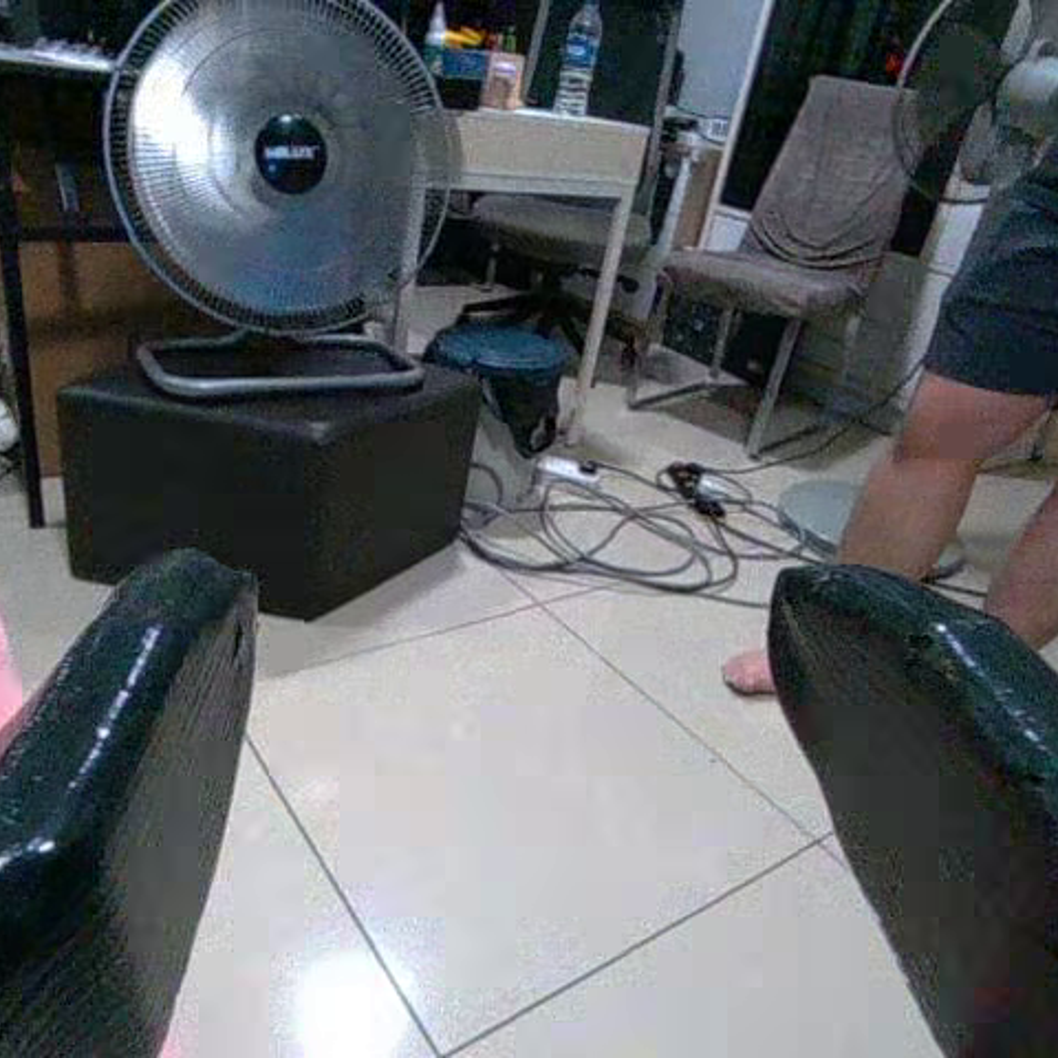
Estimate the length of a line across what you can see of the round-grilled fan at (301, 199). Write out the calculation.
Physical span ≈ 42.9 cm
Opposite edges: (115, 199), (446, 199)
Span in pixels = 446 - 115 = 331 px
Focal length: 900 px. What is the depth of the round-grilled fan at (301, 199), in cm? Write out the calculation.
Distance from the camera = focal length * physical span / span in pixels = 900 * 42.9 / 331 = 116.6 cm
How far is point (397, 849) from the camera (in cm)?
93.8
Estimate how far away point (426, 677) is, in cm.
117.4
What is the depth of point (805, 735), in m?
0.101
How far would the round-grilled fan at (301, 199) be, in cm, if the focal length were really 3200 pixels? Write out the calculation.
Distance from the camera = focal length * physical span / span in pixels = 3200 * 42.9 / 331 = 414.7 cm
